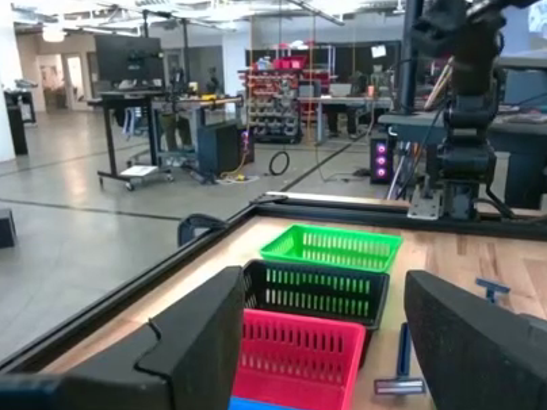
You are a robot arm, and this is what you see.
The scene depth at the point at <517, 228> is 645 millimetres.
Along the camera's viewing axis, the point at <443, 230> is 681 millimetres out.
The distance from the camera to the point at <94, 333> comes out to 449 millimetres.
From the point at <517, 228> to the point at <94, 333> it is 592 millimetres.
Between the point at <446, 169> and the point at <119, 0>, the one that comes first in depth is the point at <446, 169>.
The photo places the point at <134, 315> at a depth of 481 millimetres.
